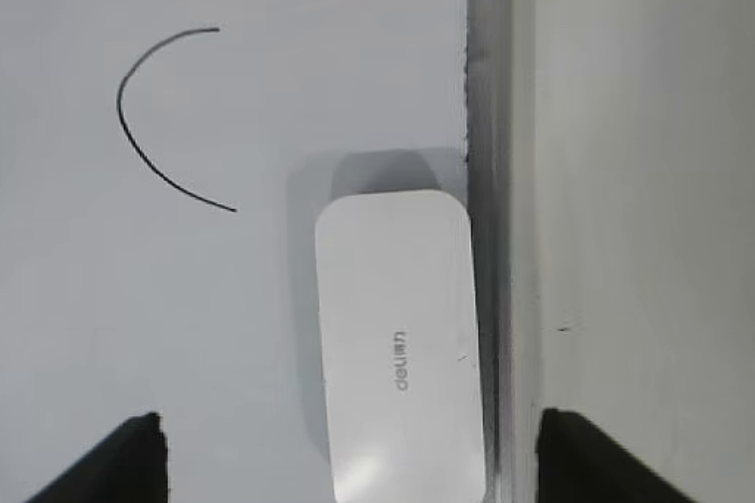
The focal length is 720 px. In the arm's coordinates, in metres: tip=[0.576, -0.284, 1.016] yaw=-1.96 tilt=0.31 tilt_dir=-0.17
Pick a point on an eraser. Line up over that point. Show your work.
Eraser: at (399, 355)
Spot straight below the gripper: (367, 326)
Gap right in the image ~ 0.012 m
Gap up in the image ~ -0.011 m
Image right, in the arm's axes = (cos(yaw), sin(yaw)) = (cos(-1.96), sin(-1.96)) = (-0.379, -0.925)
Image up, in the arm's axes = (-sin(yaw), cos(yaw)) = (0.925, -0.379)
Move = gap right * image right + gap up * image up = 0.012 * (-0.379, -0.925) + (-0.011) * (0.925, -0.379) = (-0.015, -0.007) m
Goal = tip + move = (0.576, -0.284) + (-0.015, -0.007) = (0.561, -0.291) m
Distance to move = sqrt((-0.015)**2 + (-0.007)**2) = 0.017 m
Lined up already (within 0.02 m)? 0.017 < 0.02, so yes
